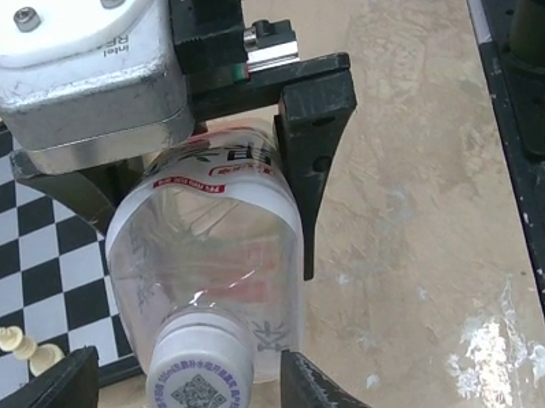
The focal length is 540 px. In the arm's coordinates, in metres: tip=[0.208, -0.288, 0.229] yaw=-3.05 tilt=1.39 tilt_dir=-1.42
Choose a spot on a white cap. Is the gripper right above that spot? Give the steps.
White cap: pixel (199, 381)
Spot straight below the gripper: (187, 366)
Error right in the image ≈ 0.004 m
Error up in the image ≈ -0.005 m
Image right, in the arm's axes = (cos(yaw), sin(yaw)) = (cos(-3.05), sin(-3.05)) = (-0.996, -0.091)
Image up, in the arm's axes = (-sin(yaw), cos(yaw)) = (0.091, -0.996)
Move = error right × image right + error up × image up = 0.004 × (-0.996, -0.091) + (-0.005) × (0.091, -0.996) = (-0.004, 0.005) m
Goal = tip + move = (0.208, -0.288) + (-0.004, 0.005) = (0.204, -0.283) m
Distance to move = √((-0.004)² + 0.005²) = 0.006 m
Lined up (within 0.02 m)? 0.006 < 0.02, so yes
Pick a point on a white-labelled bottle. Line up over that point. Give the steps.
White-labelled bottle: pixel (208, 240)
Spot straight below the gripper: (187, 366)
Error right in the image ≈ 0.002 m
Error up in the image ≈ 0.050 m
Image right, in the arm's axes = (cos(yaw), sin(yaw)) = (cos(-3.05), sin(-3.05)) = (-0.996, -0.091)
Image up, in the arm's axes = (-sin(yaw), cos(yaw)) = (0.091, -0.996)
Move = error right × image right + error up × image up = 0.002 × (-0.996, -0.091) + 0.050 × (0.091, -0.996) = (0.003, -0.050) m
Goal = tip + move = (0.208, -0.288) + (0.003, -0.050) = (0.211, -0.338) m
Distance to move = √(0.003² + (-0.050)²) = 0.050 m
Lined up before the move (within 0.02 m)? 0.050 ≥ 0.02, so no
